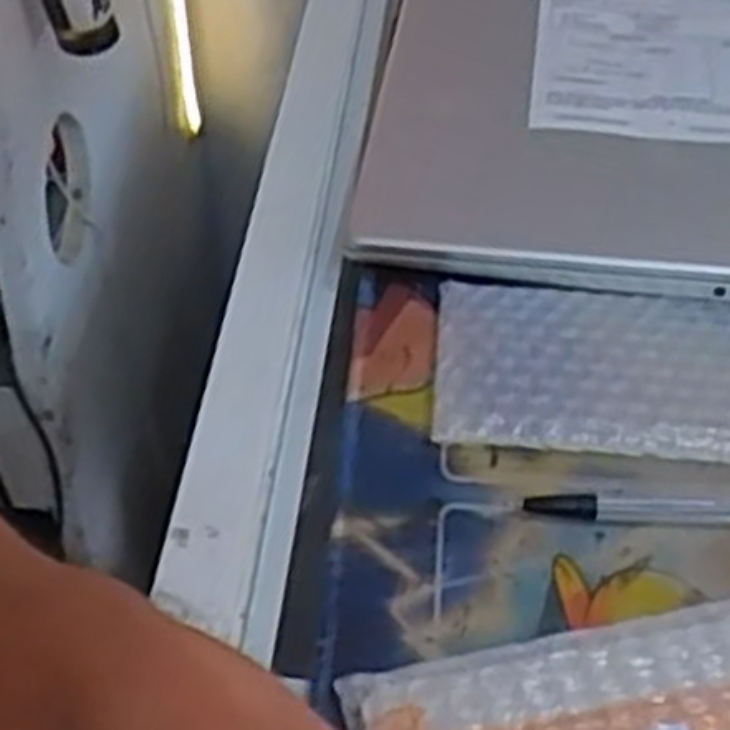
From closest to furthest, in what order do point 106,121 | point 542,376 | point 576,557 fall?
1. point 576,557
2. point 542,376
3. point 106,121

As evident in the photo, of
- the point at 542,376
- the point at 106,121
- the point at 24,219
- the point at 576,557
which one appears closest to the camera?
the point at 576,557

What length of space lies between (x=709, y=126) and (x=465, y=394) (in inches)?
7.09

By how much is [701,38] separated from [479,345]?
22.1cm

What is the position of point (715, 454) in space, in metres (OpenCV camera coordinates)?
(0.111, 0.028, 0.388)

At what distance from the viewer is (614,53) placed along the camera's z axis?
21.35 inches

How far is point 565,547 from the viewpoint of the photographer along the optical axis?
37.5 cm

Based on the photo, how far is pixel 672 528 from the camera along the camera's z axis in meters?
0.374

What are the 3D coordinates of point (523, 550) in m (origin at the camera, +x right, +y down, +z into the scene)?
(0.048, 0.056, 0.374)

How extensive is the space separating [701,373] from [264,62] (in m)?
0.840

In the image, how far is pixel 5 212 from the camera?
77.0 centimetres

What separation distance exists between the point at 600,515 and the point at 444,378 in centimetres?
7.1

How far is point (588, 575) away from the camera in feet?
1.211

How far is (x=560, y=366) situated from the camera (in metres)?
0.413

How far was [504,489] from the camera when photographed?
389mm

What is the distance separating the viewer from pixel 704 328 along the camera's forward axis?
0.434 meters

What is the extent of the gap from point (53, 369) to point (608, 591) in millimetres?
570

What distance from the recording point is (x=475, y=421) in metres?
0.395

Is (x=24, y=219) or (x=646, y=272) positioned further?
(x=24, y=219)

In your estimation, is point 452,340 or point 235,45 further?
point 235,45

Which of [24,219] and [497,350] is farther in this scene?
[24,219]

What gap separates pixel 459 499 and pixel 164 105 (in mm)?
872

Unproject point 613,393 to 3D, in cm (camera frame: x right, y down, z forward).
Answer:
(8.1, 0.9, 40.4)
